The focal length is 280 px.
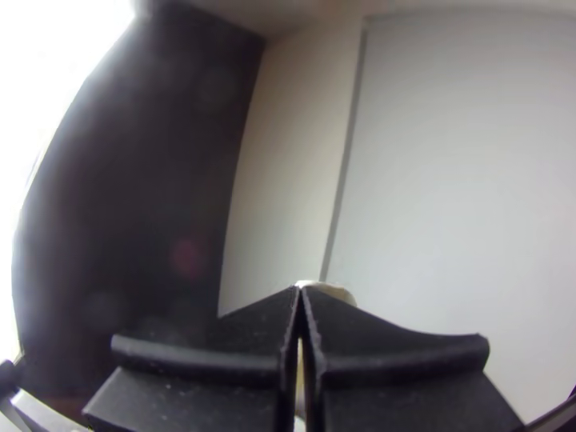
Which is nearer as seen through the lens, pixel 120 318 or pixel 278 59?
pixel 120 318

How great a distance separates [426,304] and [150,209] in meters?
0.995

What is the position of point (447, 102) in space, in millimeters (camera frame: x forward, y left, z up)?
(571, -399, 289)

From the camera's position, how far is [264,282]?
102.2 centimetres

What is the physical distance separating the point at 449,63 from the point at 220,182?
38.94 inches

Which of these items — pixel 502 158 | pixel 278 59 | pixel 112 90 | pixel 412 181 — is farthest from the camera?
pixel 278 59

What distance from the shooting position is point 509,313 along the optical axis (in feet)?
1.385

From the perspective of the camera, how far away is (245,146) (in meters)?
1.200

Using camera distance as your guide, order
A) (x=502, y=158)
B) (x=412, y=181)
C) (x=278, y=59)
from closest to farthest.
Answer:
(x=502, y=158)
(x=412, y=181)
(x=278, y=59)

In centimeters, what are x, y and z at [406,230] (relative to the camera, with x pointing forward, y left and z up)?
(64.2, -29.5, -3.4)

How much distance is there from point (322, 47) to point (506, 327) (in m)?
1.069

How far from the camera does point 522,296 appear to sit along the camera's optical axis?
40.7cm

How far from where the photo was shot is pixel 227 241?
124.0cm

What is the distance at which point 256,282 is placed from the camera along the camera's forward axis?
41.62 inches

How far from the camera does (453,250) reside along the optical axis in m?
0.547

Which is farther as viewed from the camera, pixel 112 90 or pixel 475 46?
pixel 112 90

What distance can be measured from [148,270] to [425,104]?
1128 millimetres

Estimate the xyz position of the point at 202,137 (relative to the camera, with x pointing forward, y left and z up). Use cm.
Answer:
(109.7, 36.2, 33.3)

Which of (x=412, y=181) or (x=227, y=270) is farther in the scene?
(x=227, y=270)

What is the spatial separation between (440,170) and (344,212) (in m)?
0.304

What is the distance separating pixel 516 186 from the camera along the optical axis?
441mm

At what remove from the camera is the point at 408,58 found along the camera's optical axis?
0.653 m

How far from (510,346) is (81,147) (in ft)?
4.559
